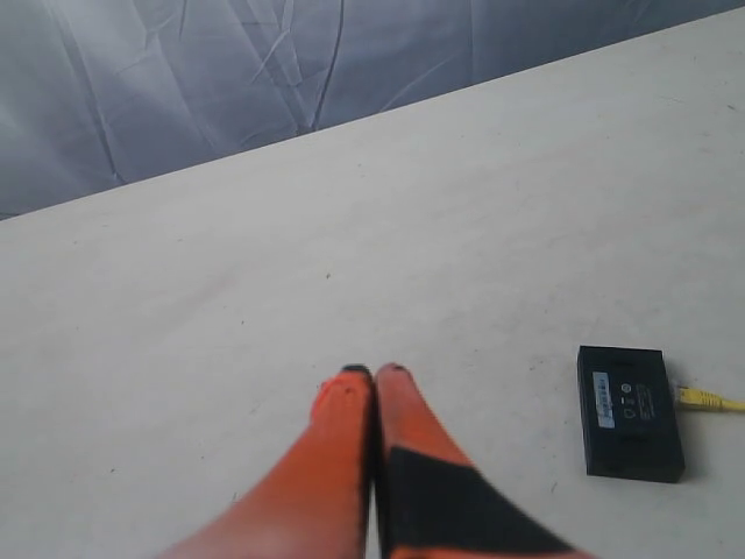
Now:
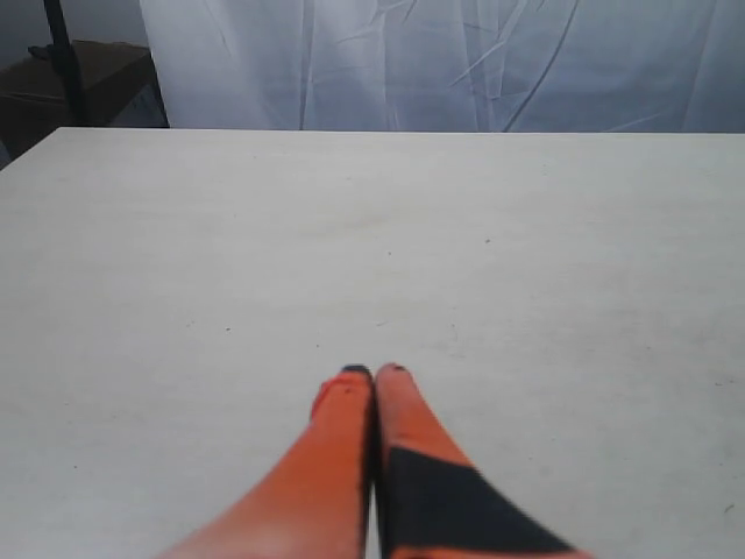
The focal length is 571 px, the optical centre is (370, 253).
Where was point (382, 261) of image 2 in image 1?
[237, 333]
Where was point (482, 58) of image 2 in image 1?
[272, 50]
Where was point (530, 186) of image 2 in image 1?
[351, 195]
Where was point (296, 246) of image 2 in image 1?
[150, 344]
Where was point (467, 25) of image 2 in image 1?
[245, 23]
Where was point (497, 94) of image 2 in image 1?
[299, 80]
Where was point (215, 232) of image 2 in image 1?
[63, 354]
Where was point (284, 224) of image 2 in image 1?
[131, 319]
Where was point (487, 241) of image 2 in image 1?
[326, 276]
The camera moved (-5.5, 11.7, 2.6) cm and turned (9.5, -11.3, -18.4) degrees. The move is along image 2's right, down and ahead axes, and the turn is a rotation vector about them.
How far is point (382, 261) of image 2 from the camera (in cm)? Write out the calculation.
Same point in image 1: (237, 333)
Lens distortion: small
Without the rotation = (237, 333) rotated by (-9.5, 11.3, 18.4) degrees = (315, 398)
Shift in y = 398 − 261 = 137 px
Pixels from centre = 398 − 253 = 145 px
Depth = (focal length × move down − pixels from centre × move ahead) / shift = (571 × 11.7 − 145 × 2.6) / 137 = (6680.7 − 377) / 137 = 6303.7 / 137 = 46.0 cm
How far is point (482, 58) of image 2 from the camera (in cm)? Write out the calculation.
Same point in image 1: (272, 50)
Lens distortion: small
Without the rotation = (272, 50) rotated by (-9.5, 11.3, 18.4) degrees = (437, 149)
Shift in y = 149 − 58 = 91 px
Pixels from centre = 149 − 253 = -104 px
Depth = (focal length × move down − pixels from centre × move ahead) / shift = (571 × 11.7 − (-104) × 2.6) / 91 = (6680.7 − (-270.4)) / 91 = 6951.1 / 91 = 76.4 cm
